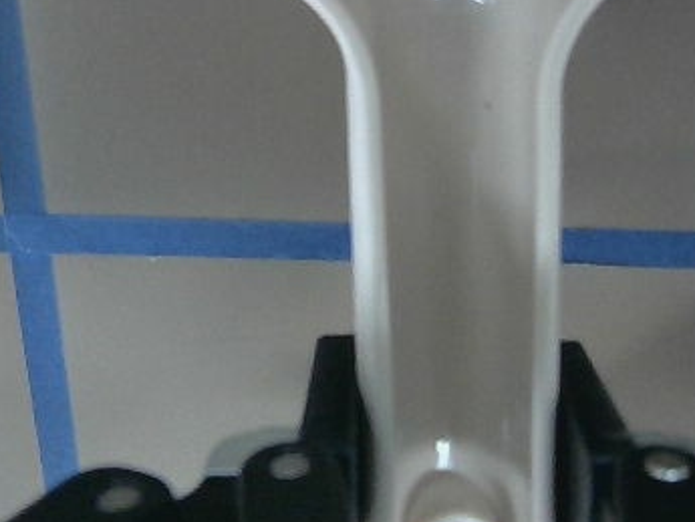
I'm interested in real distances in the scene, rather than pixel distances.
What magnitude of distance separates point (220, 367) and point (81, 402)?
0.037 metres

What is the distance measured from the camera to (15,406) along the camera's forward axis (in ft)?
0.797

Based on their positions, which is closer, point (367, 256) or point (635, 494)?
point (635, 494)

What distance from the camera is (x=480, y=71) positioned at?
13.8 centimetres

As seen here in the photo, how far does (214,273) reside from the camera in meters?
0.225

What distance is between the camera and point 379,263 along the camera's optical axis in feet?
0.458

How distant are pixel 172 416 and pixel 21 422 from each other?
39 millimetres

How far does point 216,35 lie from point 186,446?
106 mm

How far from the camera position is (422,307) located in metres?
0.143

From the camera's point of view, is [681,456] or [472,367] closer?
[681,456]

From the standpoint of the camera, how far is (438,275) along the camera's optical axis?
14.3cm

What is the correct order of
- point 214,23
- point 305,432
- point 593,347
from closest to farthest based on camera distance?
point 305,432 < point 214,23 < point 593,347

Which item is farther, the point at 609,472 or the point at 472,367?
the point at 472,367

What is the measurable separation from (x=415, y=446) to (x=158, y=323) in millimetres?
102

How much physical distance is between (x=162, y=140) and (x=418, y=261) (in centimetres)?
9.3

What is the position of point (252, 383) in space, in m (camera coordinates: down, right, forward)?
(0.031, -0.024, 0.237)

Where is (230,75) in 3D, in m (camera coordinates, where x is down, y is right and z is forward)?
(-0.041, -0.026, 0.206)

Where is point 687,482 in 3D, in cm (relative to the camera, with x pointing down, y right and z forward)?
(2.5, 3.8, 10.5)

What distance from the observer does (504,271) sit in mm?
141

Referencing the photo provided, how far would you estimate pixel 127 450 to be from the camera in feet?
0.809

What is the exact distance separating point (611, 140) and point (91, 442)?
15.1cm

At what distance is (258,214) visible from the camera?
218 millimetres

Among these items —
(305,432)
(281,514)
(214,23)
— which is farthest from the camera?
(214,23)
